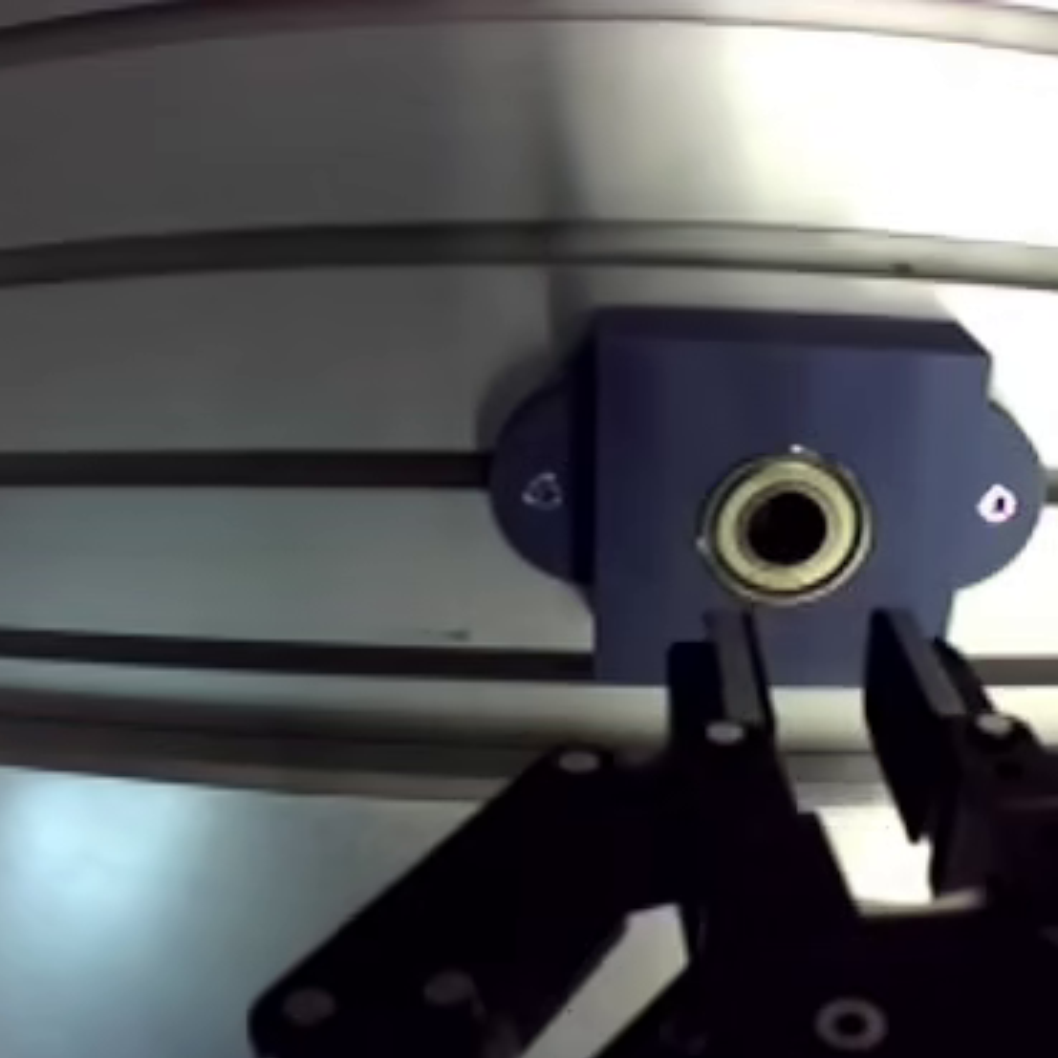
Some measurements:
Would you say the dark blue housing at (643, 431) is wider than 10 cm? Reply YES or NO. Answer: NO
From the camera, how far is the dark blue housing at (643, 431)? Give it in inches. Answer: 8.1 in
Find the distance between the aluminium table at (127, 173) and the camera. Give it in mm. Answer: 204 mm
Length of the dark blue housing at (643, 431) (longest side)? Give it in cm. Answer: 11.9 cm
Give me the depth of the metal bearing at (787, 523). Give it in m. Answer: 0.214 m
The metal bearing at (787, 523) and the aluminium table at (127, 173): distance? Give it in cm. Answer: 15.4 cm
